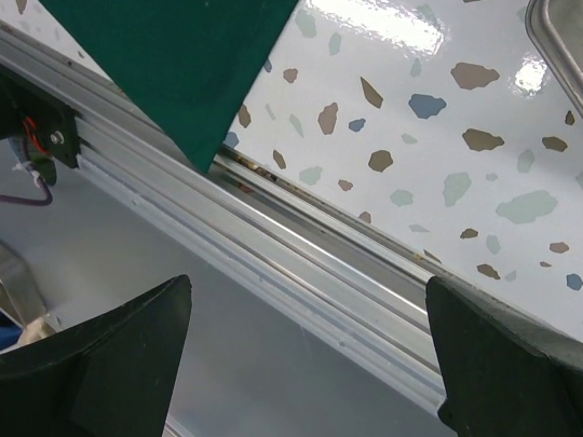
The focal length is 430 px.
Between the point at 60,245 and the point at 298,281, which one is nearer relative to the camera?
the point at 298,281

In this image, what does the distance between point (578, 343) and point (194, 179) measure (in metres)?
0.310

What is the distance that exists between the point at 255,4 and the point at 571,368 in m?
0.237

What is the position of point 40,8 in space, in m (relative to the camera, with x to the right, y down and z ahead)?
(-0.211, -0.177, 0.371)

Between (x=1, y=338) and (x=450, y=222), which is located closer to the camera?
(x=450, y=222)

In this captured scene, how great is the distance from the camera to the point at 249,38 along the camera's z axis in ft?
0.834

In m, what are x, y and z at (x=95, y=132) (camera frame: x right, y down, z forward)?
(-0.185, -0.082, 0.412)

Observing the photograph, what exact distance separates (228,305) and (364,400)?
0.506ft

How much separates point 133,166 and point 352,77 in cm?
25.2

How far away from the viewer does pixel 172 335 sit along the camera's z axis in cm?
12.9

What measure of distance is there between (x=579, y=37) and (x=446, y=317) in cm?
12.7

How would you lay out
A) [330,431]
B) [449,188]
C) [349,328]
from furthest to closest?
[330,431] → [349,328] → [449,188]

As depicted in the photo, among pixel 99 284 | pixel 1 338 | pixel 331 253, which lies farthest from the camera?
pixel 1 338

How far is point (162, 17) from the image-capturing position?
0.289 meters

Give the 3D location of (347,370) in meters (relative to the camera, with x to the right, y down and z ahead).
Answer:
(0.047, 0.127, 0.349)

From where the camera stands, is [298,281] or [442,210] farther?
[298,281]

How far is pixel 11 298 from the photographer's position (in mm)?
758

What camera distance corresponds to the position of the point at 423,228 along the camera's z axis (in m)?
0.245

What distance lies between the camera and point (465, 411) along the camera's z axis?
10.7cm

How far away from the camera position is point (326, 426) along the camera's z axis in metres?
0.413

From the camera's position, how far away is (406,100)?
0.217 meters

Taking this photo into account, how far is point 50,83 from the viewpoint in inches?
16.40

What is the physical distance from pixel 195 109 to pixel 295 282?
150 mm
